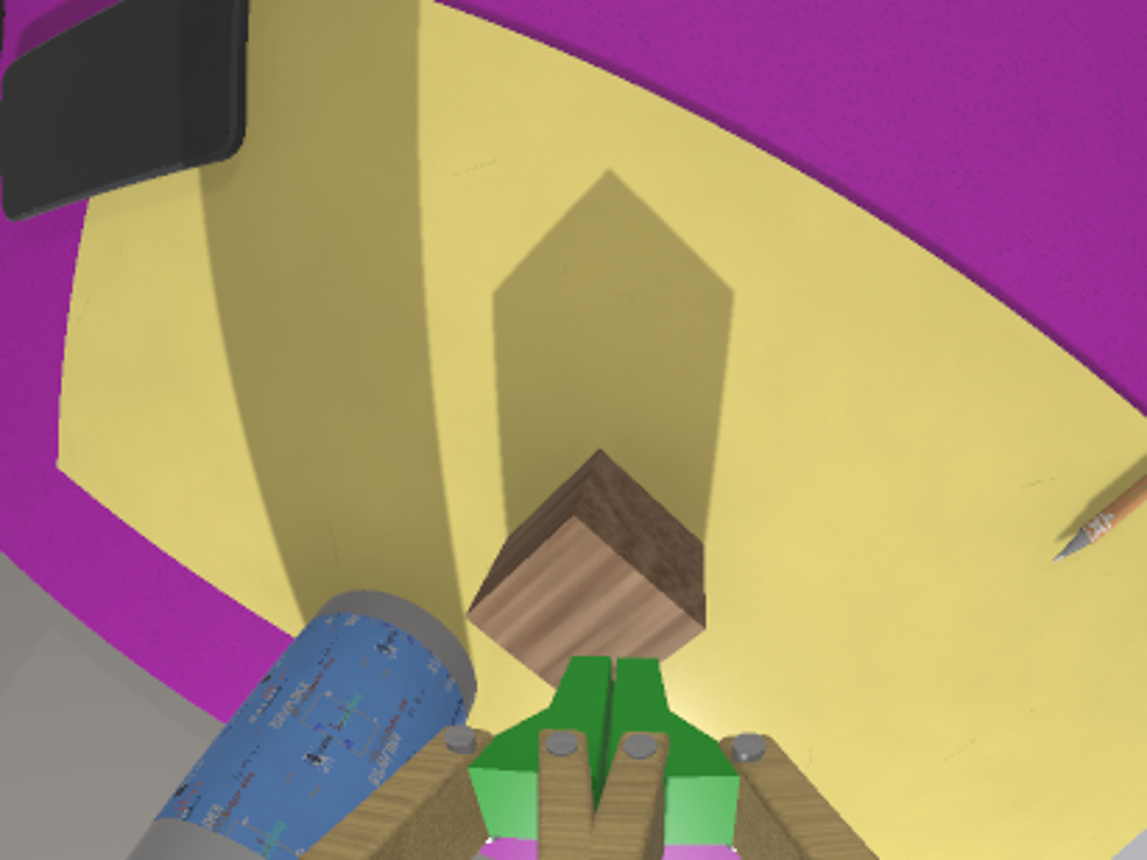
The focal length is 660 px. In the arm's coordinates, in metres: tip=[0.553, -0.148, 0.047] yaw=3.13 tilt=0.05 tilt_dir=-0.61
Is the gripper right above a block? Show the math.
Block: pixel (595, 576)
Where the gripper would land: (649, 491)
Offset right in the image ~ -0.009 m
Offset up in the image ~ -0.003 m
Image right, in the arm's axes = (cos(yaw), sin(yaw)) = (cos(3.13), sin(3.13)) = (-1.000, 0.012)
Image up, in the arm's axes = (-sin(yaw), cos(yaw)) = (-0.012, -1.000)
Move = offset right * image right + offset up * image up = -0.009 * (-1.000, 0.012) + (-0.003) * (-0.012, -1.000) = (0.009, 0.003) m
Target = tip + move = (0.553, -0.148) + (0.009, 0.003) = (0.562, -0.145) m
Length of the move = sqrt(0.009**2 + 0.003**2) = 0.009 m
Lined up (within 0.02 m)? 0.009 < 0.02, so yes
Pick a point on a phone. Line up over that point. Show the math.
Phone: pixel (129, 93)
Where the gripper would land: (649, 491)
Offset right in the image ~ -0.171 m
Offset up in the image ~ 0.138 m
Image right, in the arm's axes = (cos(yaw), sin(yaw)) = (cos(3.13), sin(3.13)) = (-1.000, 0.012)
Image up, in the arm's axes = (-sin(yaw), cos(yaw)) = (-0.012, -1.000)
Move = offset right * image right + offset up * image up = -0.171 * (-1.000, 0.012) + 0.138 * (-0.012, -1.000) = (0.169, -0.140) m
Target = tip + move = (0.553, -0.148) + (0.169, -0.140) = (0.722, -0.288) m
Length of the move = sqrt(0.169**2 + (-0.140)**2) = 0.219 m
Lined up to begin with (within 0.02 m)? 0.219 >= 0.02, so no
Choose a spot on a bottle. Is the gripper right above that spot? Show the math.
Bottle: pixel (300, 763)
Where the gripper would land: (649, 491)
Offset right in the image ~ -0.084 m
Offset up in the image ~ -0.044 m
Image right, in the arm's axes = (cos(yaw), sin(yaw)) = (cos(3.13), sin(3.13)) = (-1.000, 0.012)
Image up, in the arm's axes = (-sin(yaw), cos(yaw)) = (-0.012, -1.000)
Move = offset right * image right + offset up * image up = -0.084 * (-1.000, 0.012) + (-0.044) * (-0.012, -1.000) = (0.085, 0.043) m
Target = tip + move = (0.553, -0.148) + (0.085, 0.043) = (0.638, -0.105) m
Length of the move = sqrt(0.085**2 + 0.043**2) = 0.095 m
Lined up (within 0.02 m)? 0.095 >= 0.02, so no
